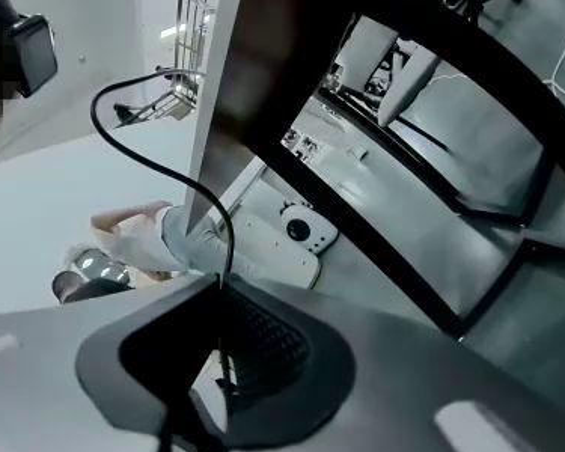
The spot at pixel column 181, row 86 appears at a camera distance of 4.02 m.
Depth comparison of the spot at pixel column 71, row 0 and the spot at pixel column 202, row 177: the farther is the spot at pixel column 71, row 0.
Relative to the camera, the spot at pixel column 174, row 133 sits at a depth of 2.18 m.
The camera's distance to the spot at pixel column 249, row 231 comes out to 1.48 m.
